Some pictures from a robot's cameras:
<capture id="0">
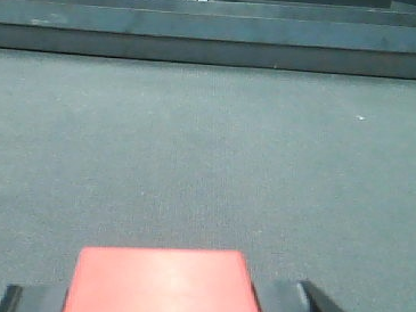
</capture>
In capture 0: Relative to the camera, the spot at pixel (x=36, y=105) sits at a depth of 71.9 centimeters.
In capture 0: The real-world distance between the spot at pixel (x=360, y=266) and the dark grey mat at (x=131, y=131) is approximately 31.7 centimeters.
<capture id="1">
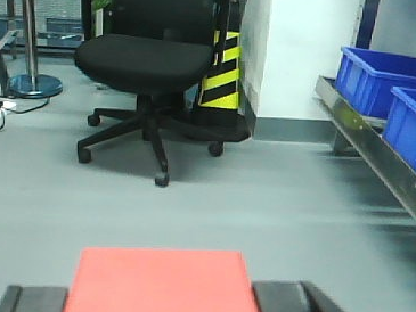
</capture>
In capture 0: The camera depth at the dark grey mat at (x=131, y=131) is 67.3 centimeters.
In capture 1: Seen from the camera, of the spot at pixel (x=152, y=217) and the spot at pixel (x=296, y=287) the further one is the spot at pixel (x=152, y=217).
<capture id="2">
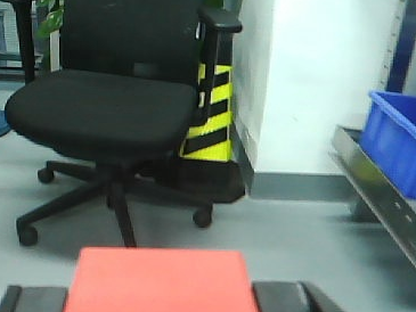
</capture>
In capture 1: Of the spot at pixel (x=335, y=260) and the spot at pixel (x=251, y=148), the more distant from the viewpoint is the spot at pixel (x=251, y=148).
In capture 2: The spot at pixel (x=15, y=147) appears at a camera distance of 227.0 centimeters.
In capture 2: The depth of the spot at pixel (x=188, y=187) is 198.8 centimeters.
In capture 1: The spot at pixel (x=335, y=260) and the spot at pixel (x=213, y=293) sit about 178.8 centimeters from each other.
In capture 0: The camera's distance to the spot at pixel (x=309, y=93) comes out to 84.3 centimeters.
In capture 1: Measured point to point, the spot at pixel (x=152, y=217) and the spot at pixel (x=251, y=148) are 76.5 centimeters apart.
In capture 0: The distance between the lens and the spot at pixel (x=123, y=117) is 70.8 centimeters.
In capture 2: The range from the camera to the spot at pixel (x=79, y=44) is 181.2 centimeters.
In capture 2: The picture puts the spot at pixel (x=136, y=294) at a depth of 9.2 centimeters.
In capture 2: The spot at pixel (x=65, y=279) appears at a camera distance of 155.0 centimeters.
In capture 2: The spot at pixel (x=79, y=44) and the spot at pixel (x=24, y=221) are 60.1 centimeters apart.
